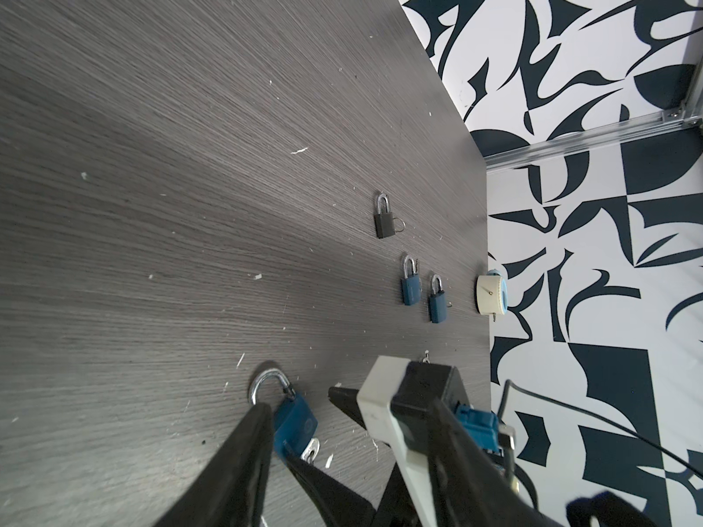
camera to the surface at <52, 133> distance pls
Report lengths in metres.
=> Measured from the camera, the surface at <52, 133> is 0.139 m away.
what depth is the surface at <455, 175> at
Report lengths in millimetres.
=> The distance between the lens and the surface at <455, 175> is 625 mm.
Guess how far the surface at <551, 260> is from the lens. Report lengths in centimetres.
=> Seen from the camera, the surface at <551, 260> lies at a depth of 77.0 cm.
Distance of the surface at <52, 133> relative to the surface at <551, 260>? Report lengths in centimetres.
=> The actual distance between the surface at <551, 260> and the surface at <52, 133> is close to 91.5 cm.
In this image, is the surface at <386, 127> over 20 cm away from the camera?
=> yes
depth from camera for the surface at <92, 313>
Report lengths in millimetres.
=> Relative to the camera, the surface at <92, 313> sits at a depth of 149 mm.
